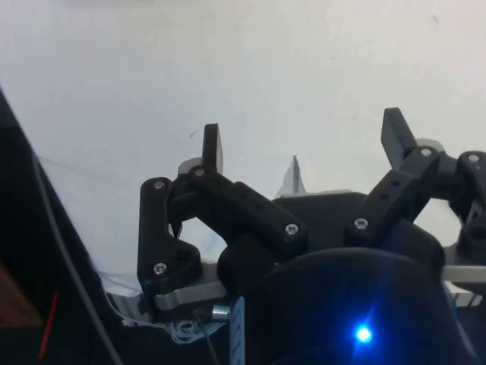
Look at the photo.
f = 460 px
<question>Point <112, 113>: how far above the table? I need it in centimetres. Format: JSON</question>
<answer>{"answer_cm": 0.0}</answer>
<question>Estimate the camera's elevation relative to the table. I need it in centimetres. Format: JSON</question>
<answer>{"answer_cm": 50.2}</answer>
